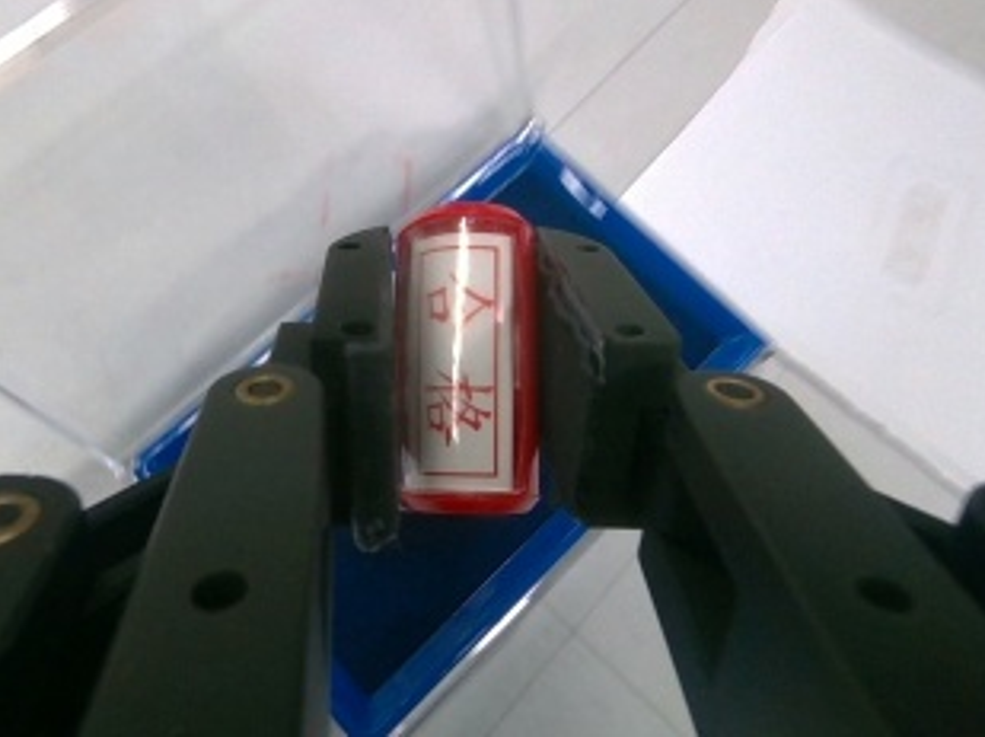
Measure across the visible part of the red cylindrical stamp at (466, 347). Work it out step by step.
Actual size ≈ 4.7 cm
Endpoints: (464, 205), (469, 511)
Apparent size = √((469 − 464)² + (511 − 205)²) = 306 px
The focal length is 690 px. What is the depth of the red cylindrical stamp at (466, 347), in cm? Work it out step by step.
Depth = focal length × actual size / apparent size = 690 × 4.7 / 306 = 10.6 cm
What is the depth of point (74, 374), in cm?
18.2
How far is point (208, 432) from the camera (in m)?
0.073
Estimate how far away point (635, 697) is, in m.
0.161
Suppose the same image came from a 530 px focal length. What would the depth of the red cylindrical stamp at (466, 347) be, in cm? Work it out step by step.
Depth = focal length × actual size / apparent size = 530 × 4.7 / 306 = 8.1 cm
